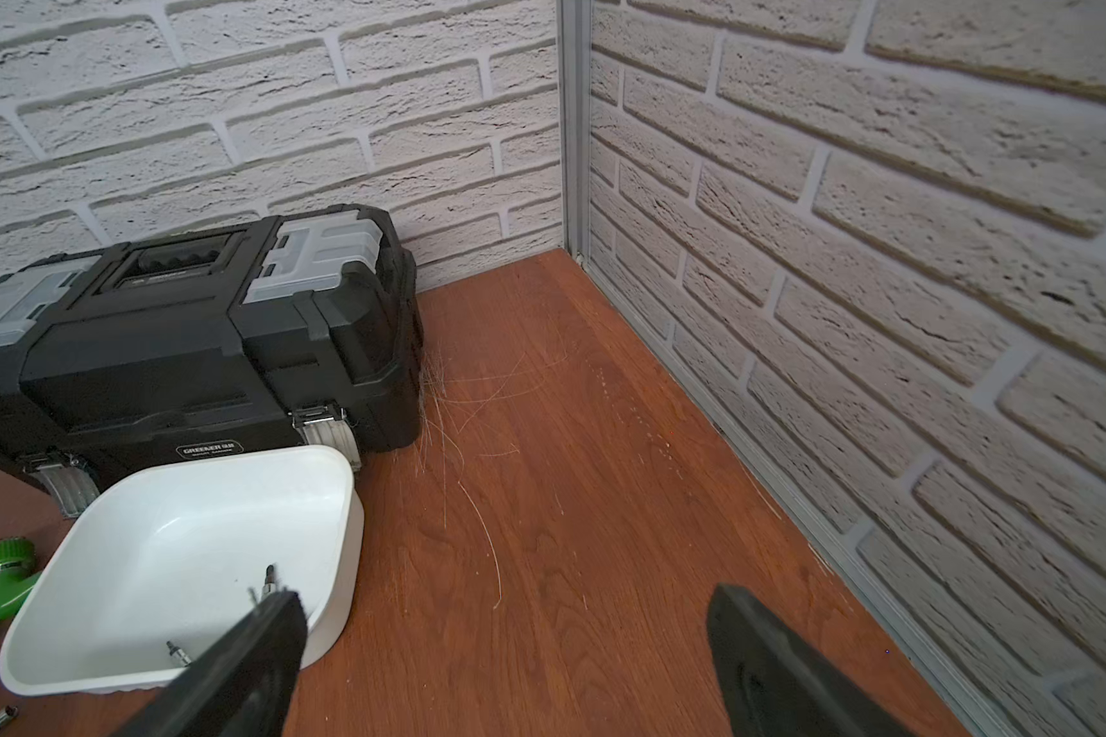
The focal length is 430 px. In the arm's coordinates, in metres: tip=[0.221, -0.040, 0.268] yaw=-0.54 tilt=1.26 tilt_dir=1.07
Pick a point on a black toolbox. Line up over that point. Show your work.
Black toolbox: pixel (126, 358)
Where the gripper would land: below the picture
Error right in the picture: about -0.320 m
Error up in the picture: about 0.215 m
Picture right, in the arm's axes = (cos(yaw), sin(yaw)) = (cos(-0.54), sin(-0.54)) = (0.858, -0.514)
Picture up, in the arm's axes = (-sin(yaw), cos(yaw)) = (0.514, 0.858)
Move = error right * picture right + error up * picture up = -0.320 * (0.858, -0.514) + 0.215 * (0.514, 0.858) = (-0.164, 0.349) m
Goal = tip + move = (0.221, -0.040) + (-0.164, 0.349) = (0.057, 0.309) m
Distance to move = sqrt((-0.164)^2 + 0.349^2) = 0.386 m
Lined up already (within 0.02 m)? 0.386 >= 0.02, so no
